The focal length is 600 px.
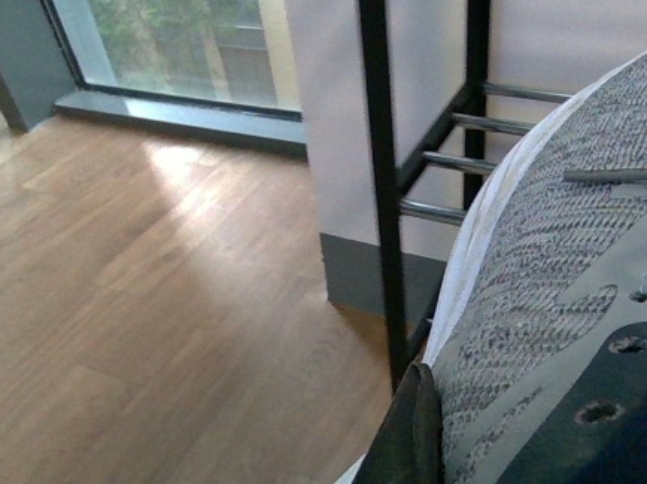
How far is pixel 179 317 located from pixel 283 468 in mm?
329

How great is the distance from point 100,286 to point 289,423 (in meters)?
0.46

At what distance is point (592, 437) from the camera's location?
60mm

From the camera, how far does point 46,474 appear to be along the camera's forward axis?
739 mm

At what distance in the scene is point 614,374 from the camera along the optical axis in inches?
2.55

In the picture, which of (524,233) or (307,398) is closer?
(524,233)

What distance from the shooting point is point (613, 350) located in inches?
2.67

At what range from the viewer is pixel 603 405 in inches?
2.47

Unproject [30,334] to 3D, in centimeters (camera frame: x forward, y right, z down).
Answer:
(94.5, -44.3, 14.1)

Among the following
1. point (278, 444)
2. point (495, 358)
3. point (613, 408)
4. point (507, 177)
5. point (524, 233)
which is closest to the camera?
point (613, 408)

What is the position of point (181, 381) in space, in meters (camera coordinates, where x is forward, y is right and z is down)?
(0.825, -0.191, 0.190)

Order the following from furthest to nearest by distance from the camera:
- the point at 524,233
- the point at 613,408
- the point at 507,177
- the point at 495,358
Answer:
the point at 507,177, the point at 524,233, the point at 495,358, the point at 613,408

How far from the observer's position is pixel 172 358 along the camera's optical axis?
0.86 meters

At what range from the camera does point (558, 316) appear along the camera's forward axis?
0.09 metres

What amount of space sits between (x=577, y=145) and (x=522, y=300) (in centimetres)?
5.4

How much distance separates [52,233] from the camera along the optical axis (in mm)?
1181

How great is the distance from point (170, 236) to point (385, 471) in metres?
1.09

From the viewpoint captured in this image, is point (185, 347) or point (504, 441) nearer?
point (504, 441)

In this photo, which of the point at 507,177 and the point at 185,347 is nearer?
the point at 507,177

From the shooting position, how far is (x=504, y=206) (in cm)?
14.4

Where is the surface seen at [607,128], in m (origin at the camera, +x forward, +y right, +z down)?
(0.130, 0.064, -0.026)

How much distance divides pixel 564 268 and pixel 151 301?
3.076 feet

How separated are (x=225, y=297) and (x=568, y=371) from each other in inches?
35.71
